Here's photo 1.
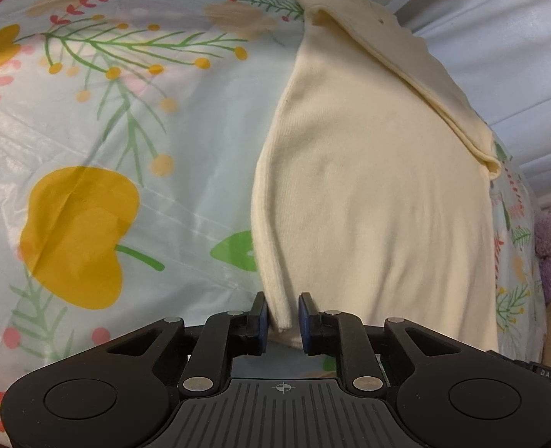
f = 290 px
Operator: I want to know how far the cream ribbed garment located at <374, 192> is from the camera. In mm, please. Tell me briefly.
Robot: About 237 millimeters from the camera.
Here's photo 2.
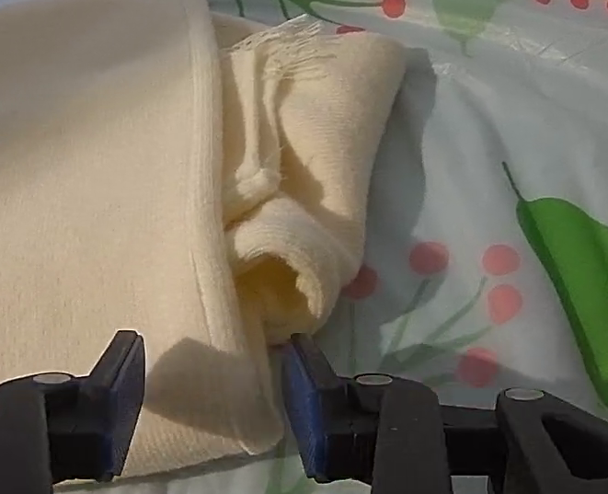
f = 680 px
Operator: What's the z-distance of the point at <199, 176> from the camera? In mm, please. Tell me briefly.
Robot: About 200 millimeters from the camera.
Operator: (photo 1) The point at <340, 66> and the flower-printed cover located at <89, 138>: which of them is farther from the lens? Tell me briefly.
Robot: It would be the point at <340, 66>.
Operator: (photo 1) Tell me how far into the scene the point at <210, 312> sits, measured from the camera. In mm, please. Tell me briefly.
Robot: Roughly 151 millimeters.
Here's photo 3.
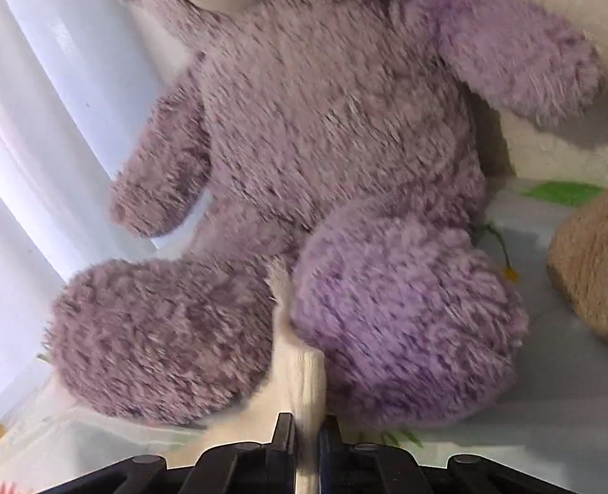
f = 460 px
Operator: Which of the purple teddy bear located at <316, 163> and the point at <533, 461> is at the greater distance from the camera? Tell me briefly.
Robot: The purple teddy bear located at <316, 163> is further away.
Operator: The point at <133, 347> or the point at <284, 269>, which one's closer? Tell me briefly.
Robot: The point at <133, 347>, I think.
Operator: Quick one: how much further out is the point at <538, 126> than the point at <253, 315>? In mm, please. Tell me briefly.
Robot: By about 50 millimeters.
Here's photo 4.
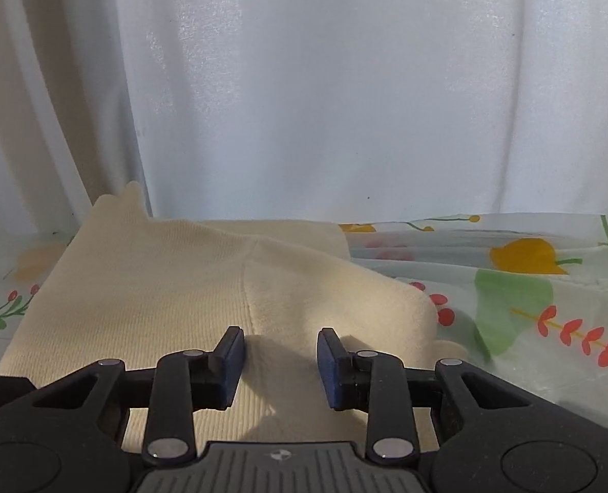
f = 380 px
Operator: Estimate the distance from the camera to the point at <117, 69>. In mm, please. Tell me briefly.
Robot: The depth is 273 millimeters.
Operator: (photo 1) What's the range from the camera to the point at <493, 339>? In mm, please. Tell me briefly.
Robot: The camera is 294 millimeters from the point at <493, 339>.
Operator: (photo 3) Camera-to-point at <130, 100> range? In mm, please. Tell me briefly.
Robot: The depth is 434 millimeters.
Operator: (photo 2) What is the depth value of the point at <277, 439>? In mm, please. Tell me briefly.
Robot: It's roughly 170 millimeters from the lens.
